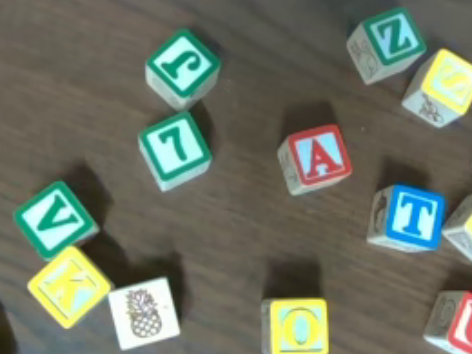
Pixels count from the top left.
Is the 1 centimetre opening of the gripper wide enough for the pineapple-picture cube at (140, 304)?

no

Quick one: the yellow cube at (71, 285) narrower than 1 centimetre?

no

In which horizontal direction must the yellow cube at (71, 285) be translated to be centred in the frame?

right

